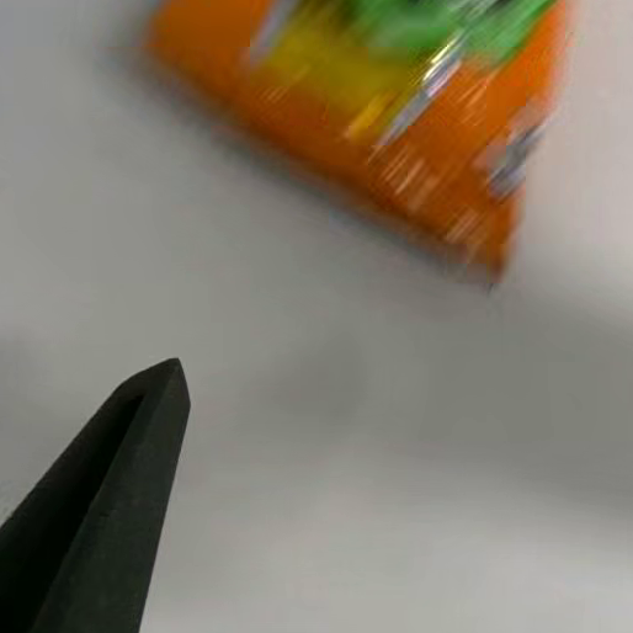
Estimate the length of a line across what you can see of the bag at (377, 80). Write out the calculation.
True size ≈ 10.7 cm
Edges: (153, 17), (542, 127)
Size in pixels = √((542 − 153)² + (127 − 17)²) = 404 px
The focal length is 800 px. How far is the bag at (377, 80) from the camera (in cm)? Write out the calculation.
Distance from the camera = focal length × true size ÷ size in pixels = 800 × 10.7 ÷ 404 = 21.2 cm
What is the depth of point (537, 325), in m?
0.235
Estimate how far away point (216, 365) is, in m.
0.224
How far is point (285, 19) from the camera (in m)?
0.208
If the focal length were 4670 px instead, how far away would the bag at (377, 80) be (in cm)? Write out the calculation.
Distance from the camera = focal length × true size ÷ size in pixels = 4670 × 10.7 ÷ 404 = 123.7 cm
